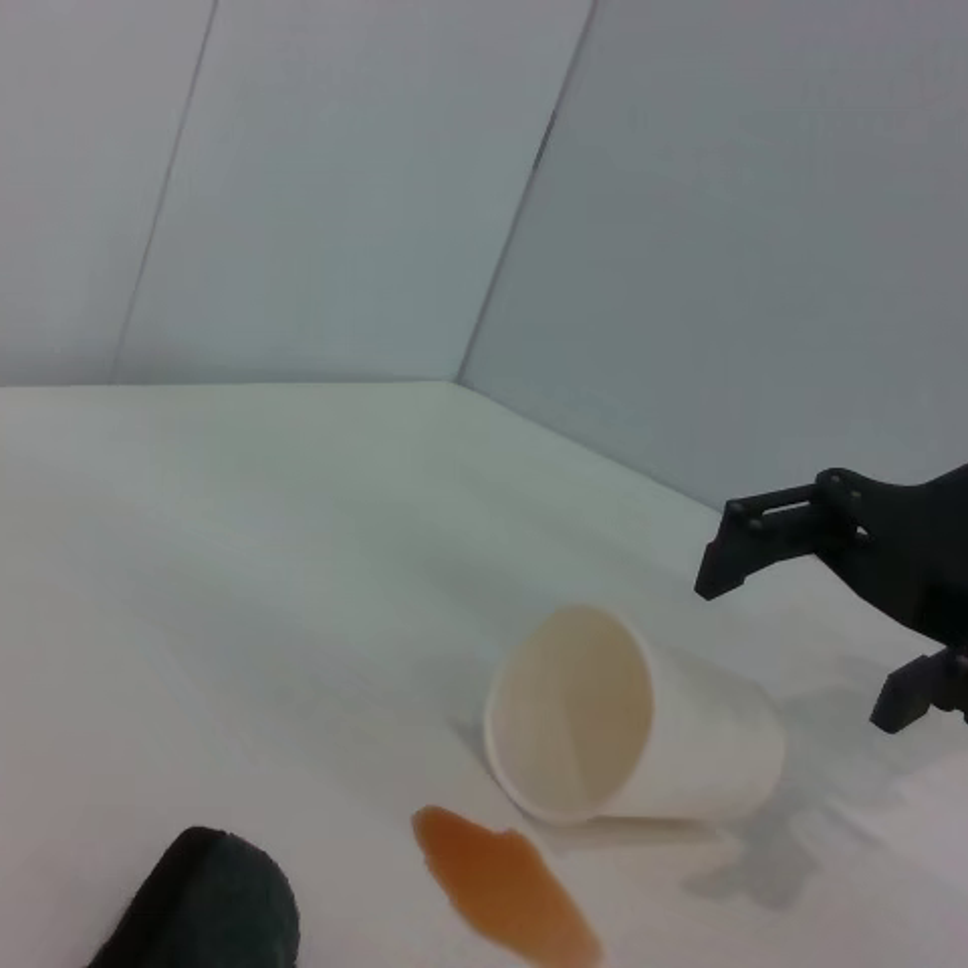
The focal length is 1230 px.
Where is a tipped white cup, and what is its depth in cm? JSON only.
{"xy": [626, 722], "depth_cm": 39.9}
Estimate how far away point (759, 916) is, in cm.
39.9
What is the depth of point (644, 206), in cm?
91.8
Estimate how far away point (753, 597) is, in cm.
74.4
